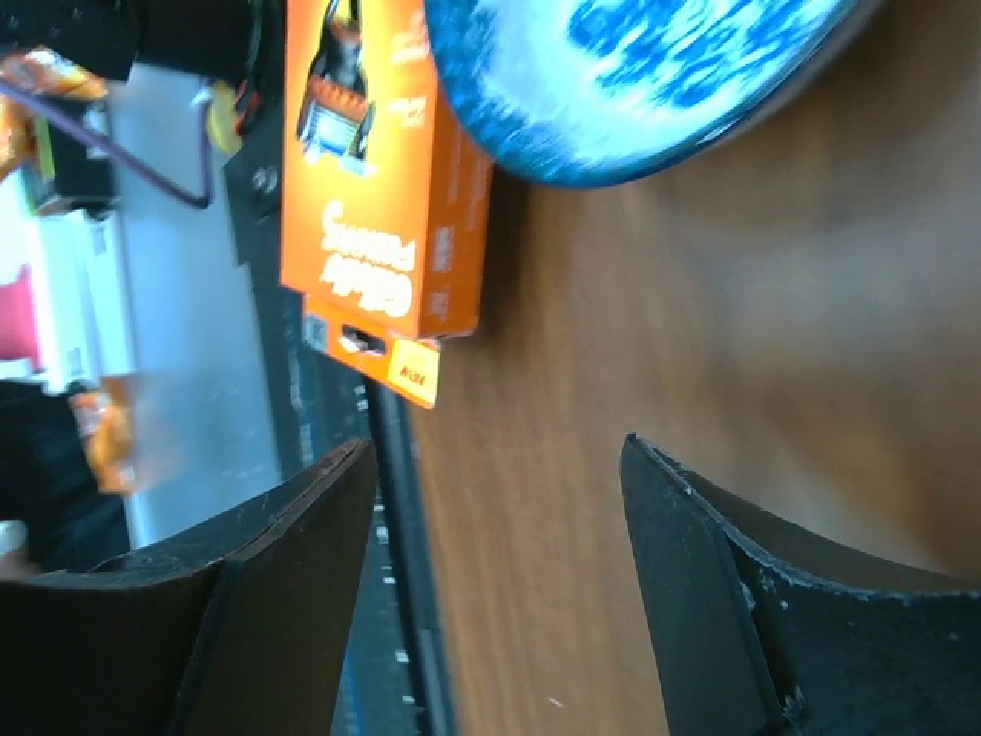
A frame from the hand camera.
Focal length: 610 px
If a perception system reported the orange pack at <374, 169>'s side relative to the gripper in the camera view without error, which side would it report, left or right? Left
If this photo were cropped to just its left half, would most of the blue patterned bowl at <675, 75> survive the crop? No
